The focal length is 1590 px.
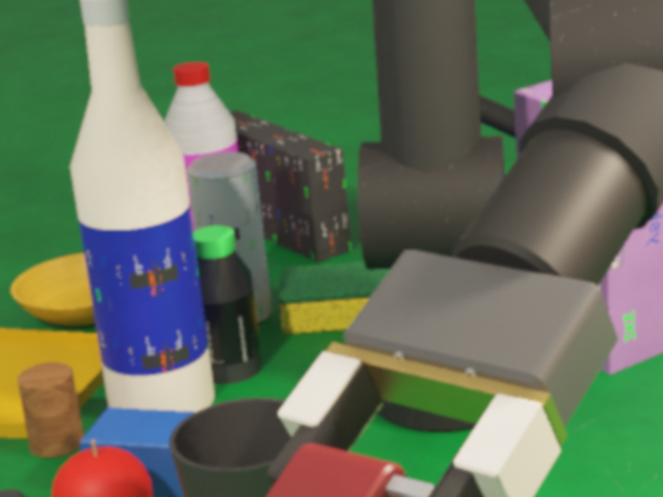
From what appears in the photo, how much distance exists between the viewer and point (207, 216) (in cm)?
122.0

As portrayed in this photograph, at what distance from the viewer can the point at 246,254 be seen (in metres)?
1.233

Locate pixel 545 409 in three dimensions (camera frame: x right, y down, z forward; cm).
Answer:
(7.8, 5.9, 57.6)

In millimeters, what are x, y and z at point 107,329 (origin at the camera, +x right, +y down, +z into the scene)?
(-155, 56, 1105)

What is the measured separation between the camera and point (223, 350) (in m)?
1.163

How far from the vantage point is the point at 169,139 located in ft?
3.530

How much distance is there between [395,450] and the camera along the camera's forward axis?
1.060 m

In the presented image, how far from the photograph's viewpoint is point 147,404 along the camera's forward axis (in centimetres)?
111.7

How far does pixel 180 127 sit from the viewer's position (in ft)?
4.442

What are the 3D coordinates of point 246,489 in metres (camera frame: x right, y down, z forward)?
(-0.046, 0.130, 0.856)

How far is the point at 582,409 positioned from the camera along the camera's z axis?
1089mm

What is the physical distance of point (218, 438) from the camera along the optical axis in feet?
3.034
